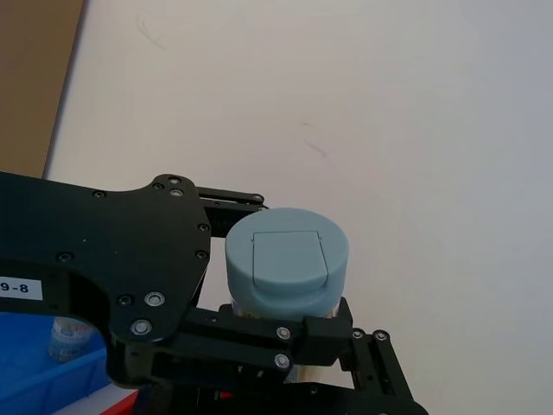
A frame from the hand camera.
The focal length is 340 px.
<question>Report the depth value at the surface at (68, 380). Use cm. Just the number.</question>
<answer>34.7</answer>
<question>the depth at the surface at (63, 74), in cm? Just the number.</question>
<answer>63.0</answer>
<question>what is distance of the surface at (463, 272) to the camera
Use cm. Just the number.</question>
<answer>38.0</answer>
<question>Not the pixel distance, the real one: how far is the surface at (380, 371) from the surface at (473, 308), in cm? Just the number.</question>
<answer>31.0</answer>
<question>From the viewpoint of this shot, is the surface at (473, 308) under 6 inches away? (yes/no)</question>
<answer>no</answer>
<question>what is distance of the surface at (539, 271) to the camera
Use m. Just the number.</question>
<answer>0.345</answer>
